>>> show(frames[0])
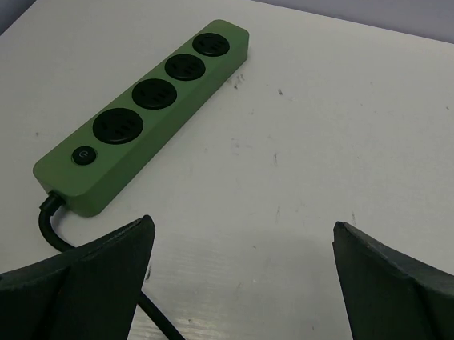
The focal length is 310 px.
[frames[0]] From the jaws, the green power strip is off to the left as seen in the photo.
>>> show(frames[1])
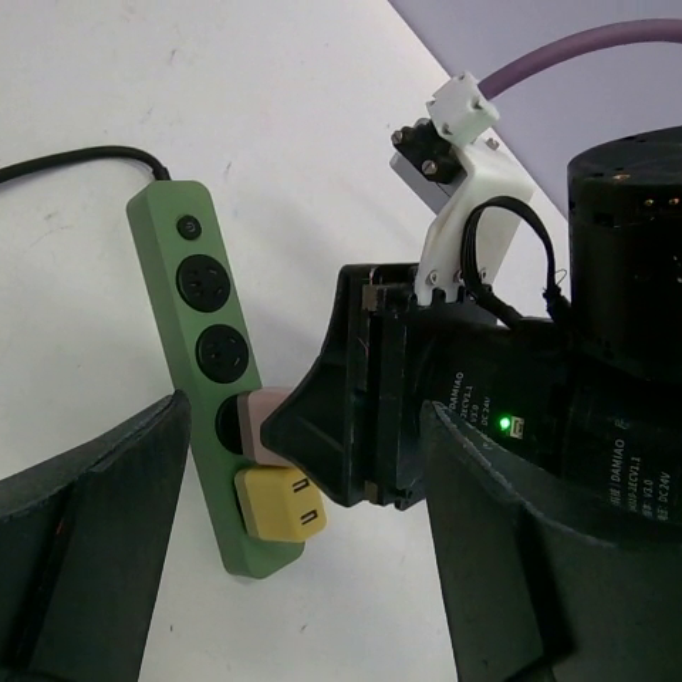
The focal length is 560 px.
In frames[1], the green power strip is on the left.
